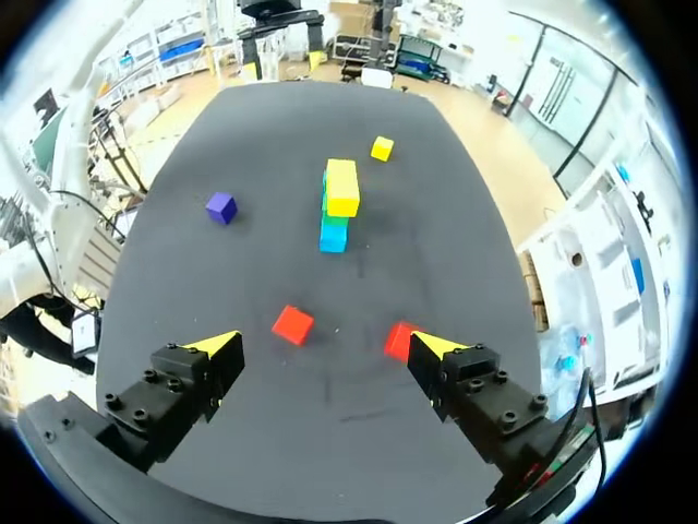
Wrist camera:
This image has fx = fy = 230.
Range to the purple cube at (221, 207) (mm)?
274 mm
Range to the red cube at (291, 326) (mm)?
214 mm
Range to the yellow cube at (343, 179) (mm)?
230 mm
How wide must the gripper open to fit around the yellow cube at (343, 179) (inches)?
1.3 in
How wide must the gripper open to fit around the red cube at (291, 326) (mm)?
32 mm
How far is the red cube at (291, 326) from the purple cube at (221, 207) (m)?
0.180 m
